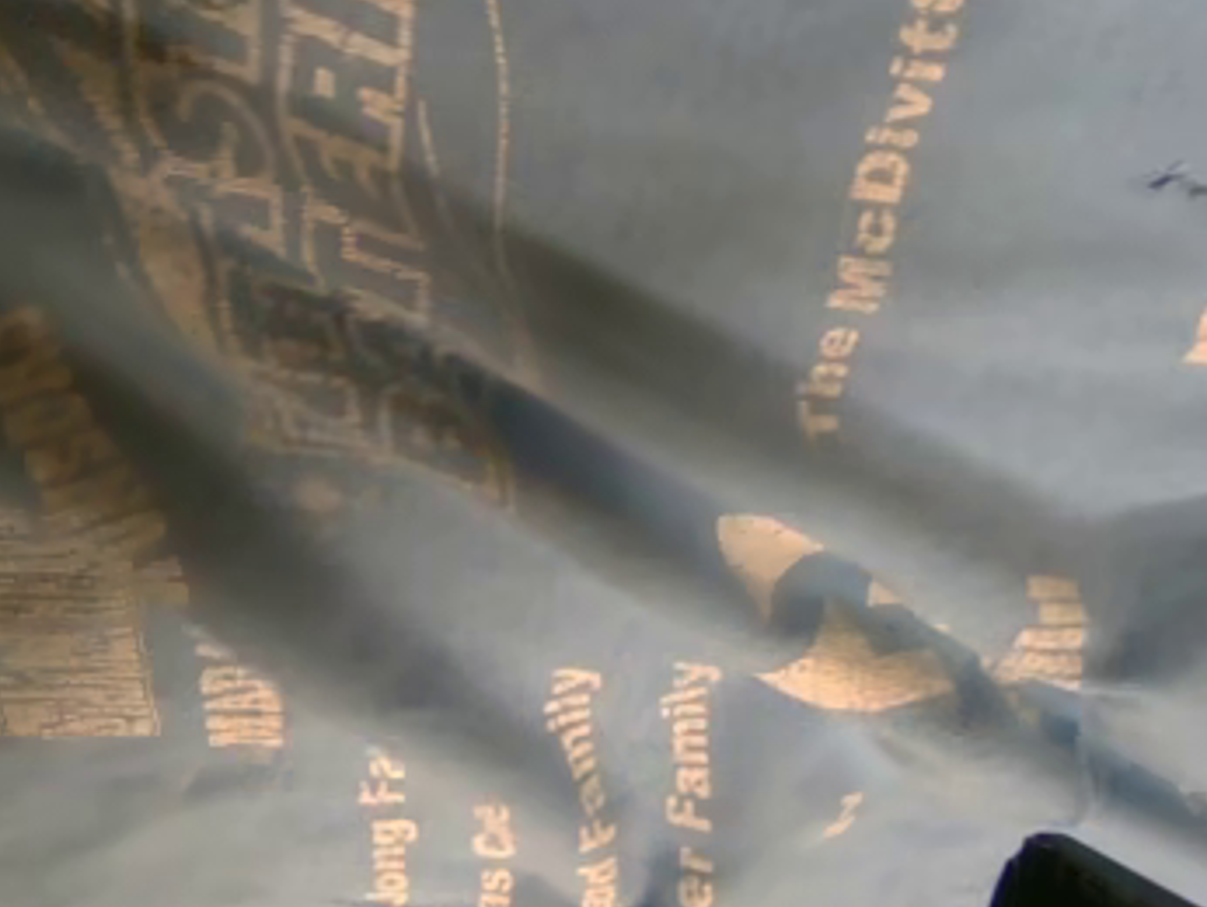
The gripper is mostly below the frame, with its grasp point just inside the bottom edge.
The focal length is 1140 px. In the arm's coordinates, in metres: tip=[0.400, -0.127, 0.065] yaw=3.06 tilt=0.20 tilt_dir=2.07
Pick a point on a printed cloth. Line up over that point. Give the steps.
Printed cloth: pixel (497, 441)
Going straight down, the gripper lands at: (401, 424)
Gap right in the picture ≈ 0.013 m
Gap up in the picture ≈ -0.003 m
Picture right, in the arm's axes = (cos(yaw), sin(yaw)) = (cos(3.06), sin(3.06)) = (-0.997, 0.082)
Picture up, in the arm's axes = (-sin(yaw), cos(yaw)) = (-0.082, -0.997)
Move = gap right × picture right + gap up × picture up = 0.013 × (-0.997, 0.082) + (-0.003) × (-0.082, -0.997) = (-0.013, 0.004) m
New position = tip + move = (0.400, -0.127) + (-0.013, 0.004) = (0.387, -0.123) m
Distance to move = √((-0.013)² + 0.004²) = 0.014 m
Already lined up (within 0.02 m)? 0.014 < 0.02, so yes
